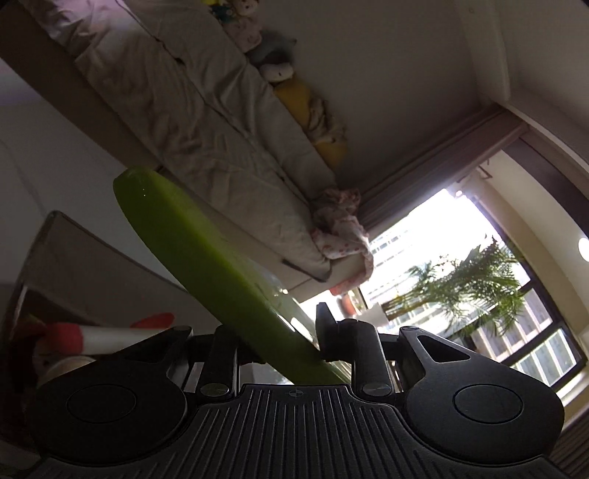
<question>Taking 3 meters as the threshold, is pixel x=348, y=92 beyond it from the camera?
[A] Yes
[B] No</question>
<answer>B</answer>
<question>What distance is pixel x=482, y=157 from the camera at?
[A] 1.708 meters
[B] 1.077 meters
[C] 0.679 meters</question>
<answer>A</answer>
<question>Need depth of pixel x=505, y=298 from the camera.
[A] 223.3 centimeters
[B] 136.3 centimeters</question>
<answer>A</answer>
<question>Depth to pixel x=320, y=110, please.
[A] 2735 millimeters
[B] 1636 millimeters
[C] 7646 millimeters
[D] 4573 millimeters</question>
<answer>B</answer>
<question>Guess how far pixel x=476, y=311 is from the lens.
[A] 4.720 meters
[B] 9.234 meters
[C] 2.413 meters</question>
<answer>C</answer>
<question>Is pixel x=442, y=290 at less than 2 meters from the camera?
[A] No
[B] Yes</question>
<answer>A</answer>
